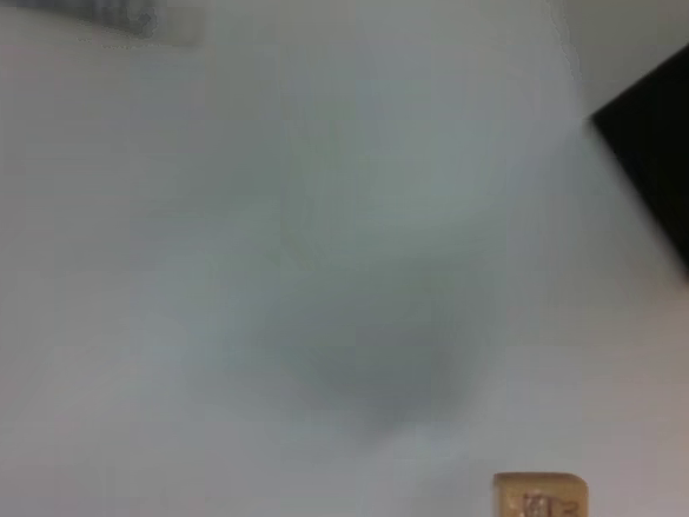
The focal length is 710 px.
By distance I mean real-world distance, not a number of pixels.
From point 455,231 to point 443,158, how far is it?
0.089ft

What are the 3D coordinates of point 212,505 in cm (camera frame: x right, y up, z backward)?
(-4.3, -8.1, -23.8)

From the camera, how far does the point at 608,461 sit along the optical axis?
251 mm

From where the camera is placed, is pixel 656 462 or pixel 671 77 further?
pixel 656 462

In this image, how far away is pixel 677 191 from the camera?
23.4 centimetres

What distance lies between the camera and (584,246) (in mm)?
259

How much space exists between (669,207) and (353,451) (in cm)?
13.6

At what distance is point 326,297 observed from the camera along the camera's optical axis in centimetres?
24.9

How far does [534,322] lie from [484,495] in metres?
0.062

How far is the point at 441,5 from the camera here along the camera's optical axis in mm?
262

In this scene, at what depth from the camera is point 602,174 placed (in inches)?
10.29

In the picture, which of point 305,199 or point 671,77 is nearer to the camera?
point 671,77

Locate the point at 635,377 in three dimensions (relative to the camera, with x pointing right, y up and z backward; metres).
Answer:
(0.104, -0.043, -0.255)

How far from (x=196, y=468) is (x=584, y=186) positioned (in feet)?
0.554

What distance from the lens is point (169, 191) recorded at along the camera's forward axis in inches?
9.77

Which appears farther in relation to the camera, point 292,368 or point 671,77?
point 292,368

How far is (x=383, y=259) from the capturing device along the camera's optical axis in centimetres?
25.2

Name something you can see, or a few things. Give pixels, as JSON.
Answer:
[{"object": "eraser", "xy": [540, 504]}]
